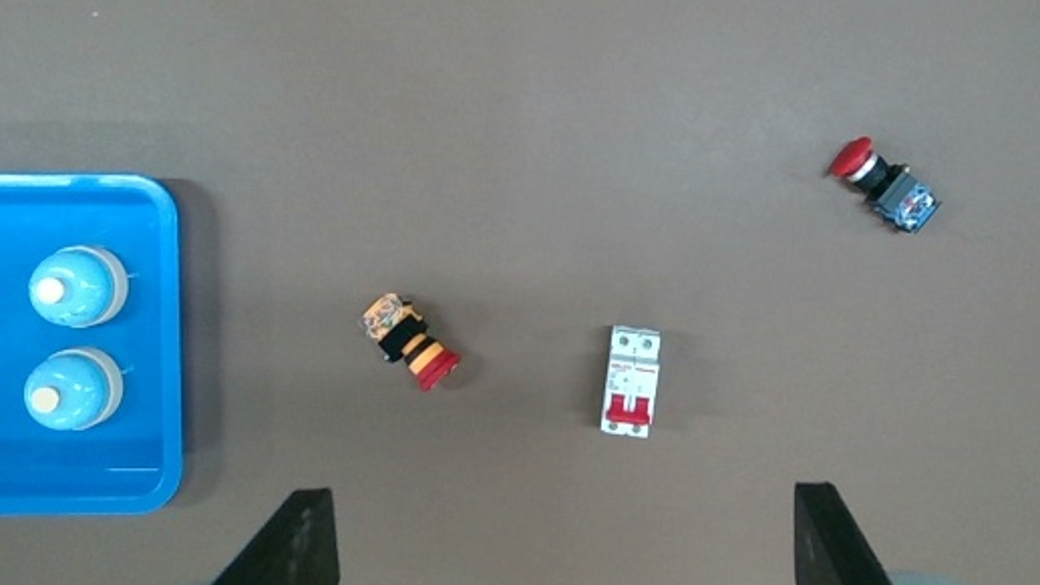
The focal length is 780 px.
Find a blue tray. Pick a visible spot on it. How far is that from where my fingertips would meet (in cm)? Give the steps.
Where the fingertips would meet: pixel (565, 499), depth ≈ 16.4 cm
Blue tray: pixel (117, 465), depth ≈ 61.9 cm
Ahead = object depth − fingertip depth = 61.9 − 16.4 = 45.5 cm
Right of the fingertips ≈ -39.0 cm
Down from the fingertips ≈ 14.1 cm
Straight-line distance = √(ahead² + right² + down²) = √(45.5² + (-39.0)² + 14.1²) = 61.6 cm
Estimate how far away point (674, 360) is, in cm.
61.6
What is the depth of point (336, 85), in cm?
61.3
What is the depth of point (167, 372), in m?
0.588
